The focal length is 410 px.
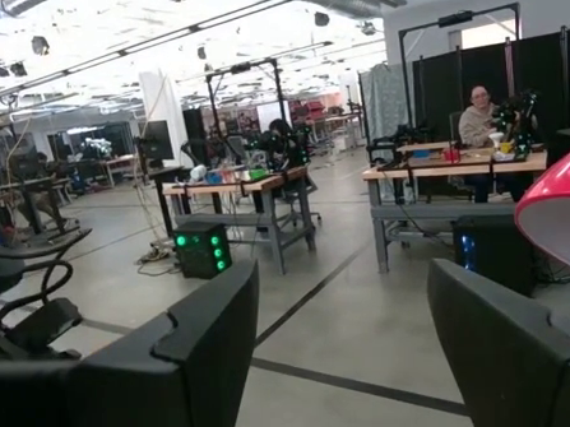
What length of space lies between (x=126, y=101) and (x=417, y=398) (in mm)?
5081

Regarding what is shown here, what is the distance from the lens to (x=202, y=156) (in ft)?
13.781

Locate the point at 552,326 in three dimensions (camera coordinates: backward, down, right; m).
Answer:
(-0.066, 0.019, 0.045)

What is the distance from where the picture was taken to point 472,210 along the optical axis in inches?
116.37

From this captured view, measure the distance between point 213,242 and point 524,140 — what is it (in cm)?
256.6

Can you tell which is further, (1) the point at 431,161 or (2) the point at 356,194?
(2) the point at 356,194

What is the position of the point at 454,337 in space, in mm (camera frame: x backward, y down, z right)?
(-90, 27, 37)

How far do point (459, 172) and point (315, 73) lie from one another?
336.0 centimetres

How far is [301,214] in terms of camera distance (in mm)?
3930

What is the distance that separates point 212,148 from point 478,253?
2656 mm

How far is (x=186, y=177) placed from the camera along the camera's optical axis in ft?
13.548

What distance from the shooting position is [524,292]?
258.6 cm

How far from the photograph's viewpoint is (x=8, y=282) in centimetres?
43.4

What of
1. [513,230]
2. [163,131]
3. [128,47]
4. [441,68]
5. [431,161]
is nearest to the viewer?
[513,230]

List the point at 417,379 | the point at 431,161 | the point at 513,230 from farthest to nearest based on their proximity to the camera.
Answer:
the point at 431,161 > the point at 513,230 > the point at 417,379

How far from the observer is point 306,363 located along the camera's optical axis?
7.602 feet

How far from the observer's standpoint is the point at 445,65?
3.691 metres

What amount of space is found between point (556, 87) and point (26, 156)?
234.71 inches

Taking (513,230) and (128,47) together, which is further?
(128,47)

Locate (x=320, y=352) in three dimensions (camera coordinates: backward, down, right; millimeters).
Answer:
(-2399, 801, 209)

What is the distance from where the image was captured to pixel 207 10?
4.901 metres

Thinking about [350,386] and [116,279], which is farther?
[116,279]

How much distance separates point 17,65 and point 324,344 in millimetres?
4919
